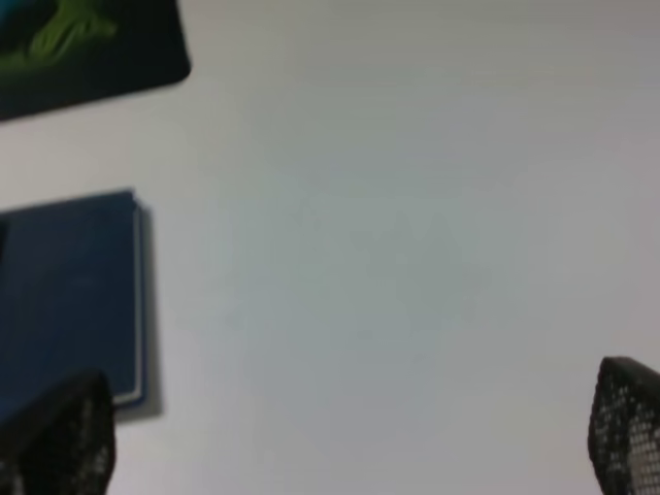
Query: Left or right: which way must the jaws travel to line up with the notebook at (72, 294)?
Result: left
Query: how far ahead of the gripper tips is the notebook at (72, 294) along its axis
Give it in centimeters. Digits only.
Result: 25.7
